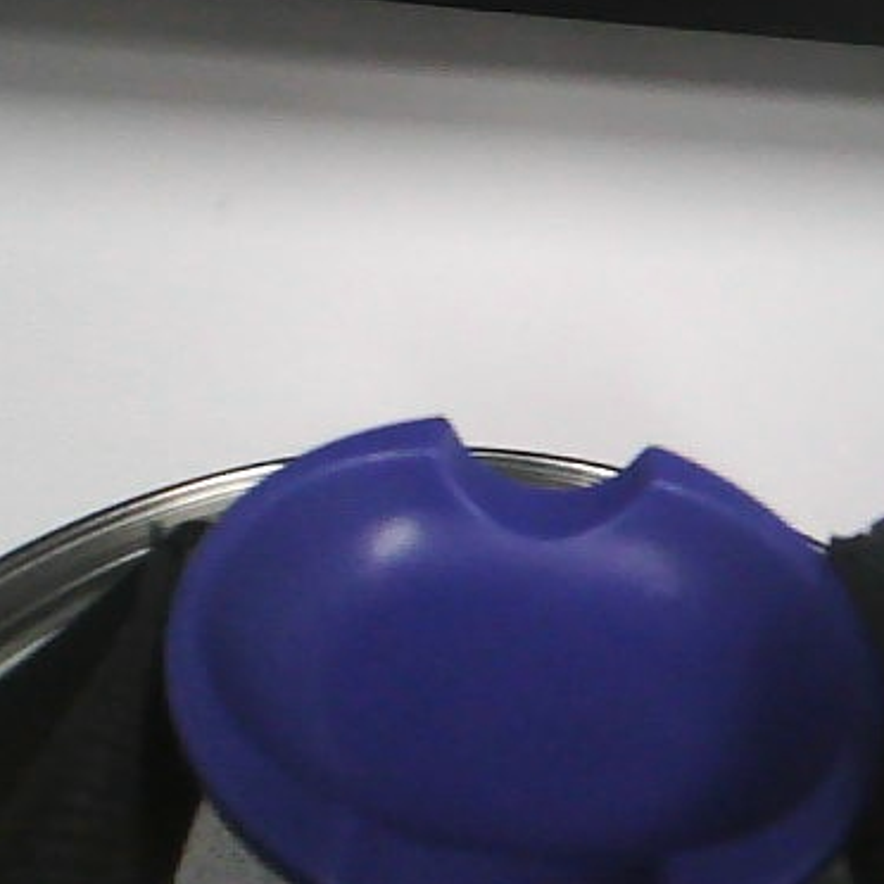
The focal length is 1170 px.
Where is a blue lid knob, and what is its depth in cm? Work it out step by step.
Pixel: (459, 680)
Edge pixels: (167, 658), (873, 658)
Span in pixels = 873 - 167 = 706 px
True span ≈ 5.8 cm
Distance from the camera = focal length × true span / span in pixels = 1170 × 5.8 / 706 = 9.6 cm
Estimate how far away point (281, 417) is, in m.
0.393
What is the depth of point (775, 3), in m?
0.310
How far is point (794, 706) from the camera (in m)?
0.102
